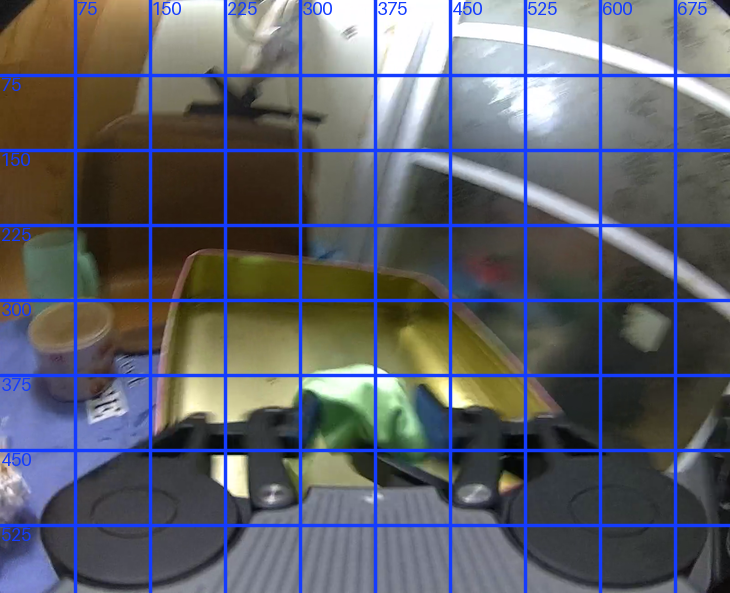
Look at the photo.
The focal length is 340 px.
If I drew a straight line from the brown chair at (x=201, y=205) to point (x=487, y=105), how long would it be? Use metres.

about 0.473 m

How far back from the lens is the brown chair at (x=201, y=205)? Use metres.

about 0.403 m

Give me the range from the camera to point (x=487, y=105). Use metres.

about 0.466 m

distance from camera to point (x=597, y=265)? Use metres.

about 0.410 m

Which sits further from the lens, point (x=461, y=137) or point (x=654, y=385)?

point (x=461, y=137)

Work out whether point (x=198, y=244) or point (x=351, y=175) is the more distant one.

point (x=351, y=175)

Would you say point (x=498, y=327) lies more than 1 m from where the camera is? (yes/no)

no

